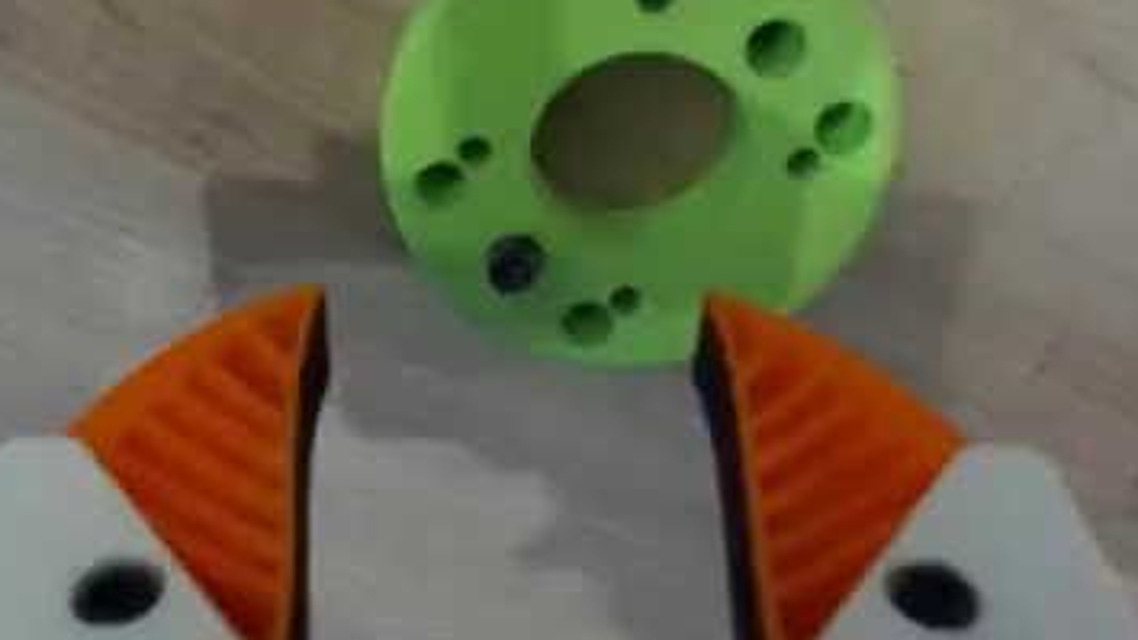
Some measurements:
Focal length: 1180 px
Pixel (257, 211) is 0mm above the tabletop.
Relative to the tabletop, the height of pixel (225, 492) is 119mm.
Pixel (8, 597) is 135mm above the tabletop.
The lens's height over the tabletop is 203mm.
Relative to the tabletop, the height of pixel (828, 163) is 20mm.
